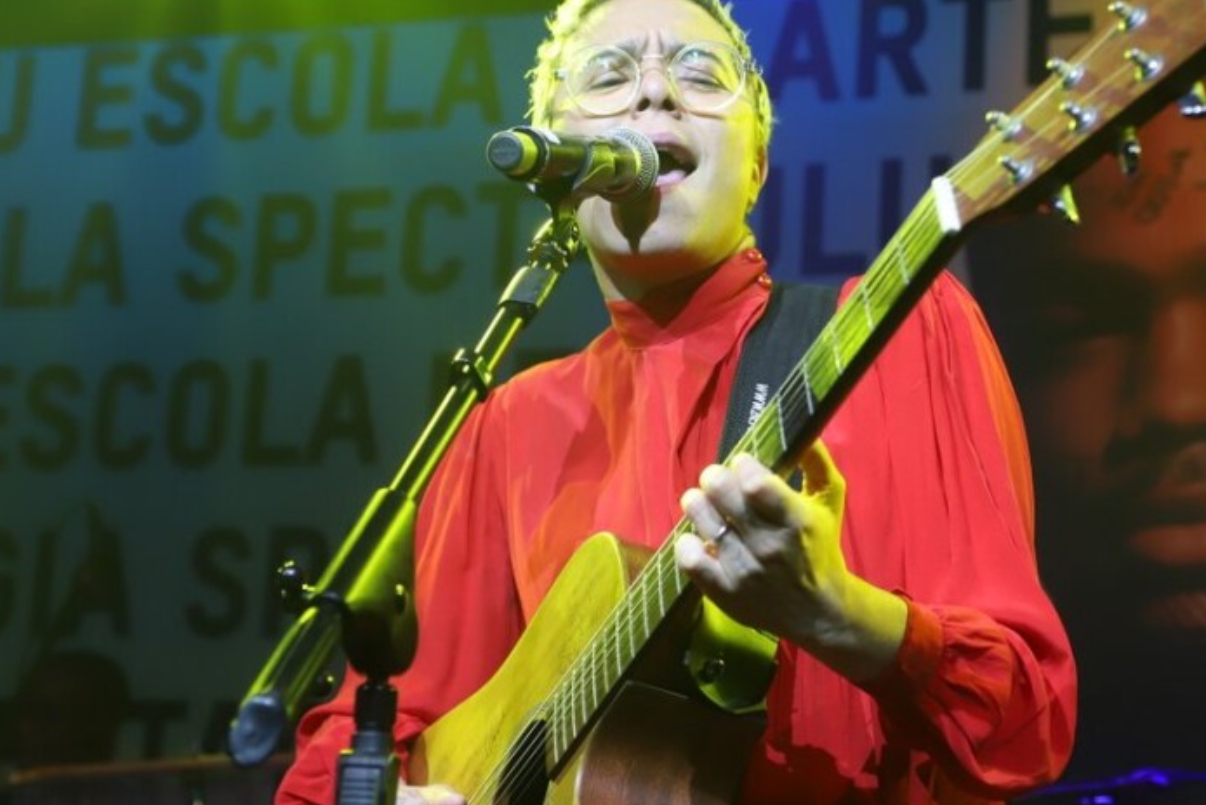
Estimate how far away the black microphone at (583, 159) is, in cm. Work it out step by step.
Edges: (487, 160), (660, 167)
Physical size parallel to the image plane ≈ 19.6 cm
Apparent size = √((660 − 487)² + (167 − 160)²) = 173 px
Focal length ≈ 1870 px
Depth = focal length × physical size ÷ apparent size = 1870 × 19.6 ÷ 173 = 211.9 cm
